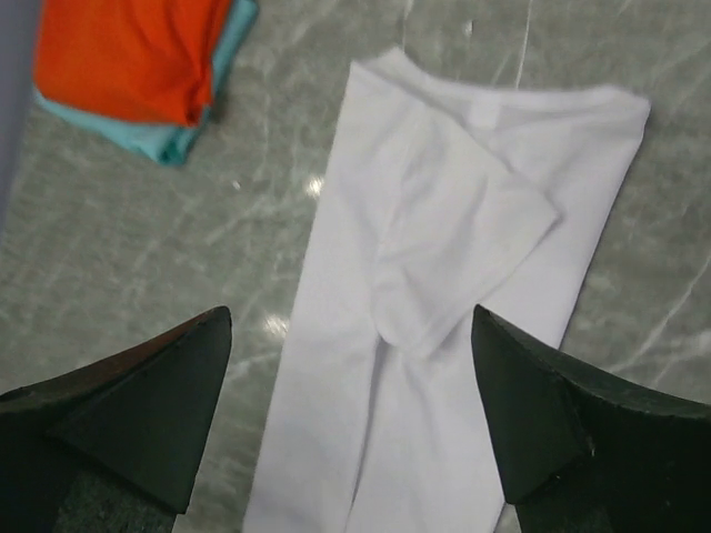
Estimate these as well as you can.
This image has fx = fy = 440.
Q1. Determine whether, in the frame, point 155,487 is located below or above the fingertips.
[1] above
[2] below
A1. [2]

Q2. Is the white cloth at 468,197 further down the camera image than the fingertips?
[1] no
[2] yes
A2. [1]

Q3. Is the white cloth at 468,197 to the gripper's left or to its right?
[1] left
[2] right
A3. [2]

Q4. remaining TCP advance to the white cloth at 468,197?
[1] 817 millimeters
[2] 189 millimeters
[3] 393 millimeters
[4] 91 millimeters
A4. [2]

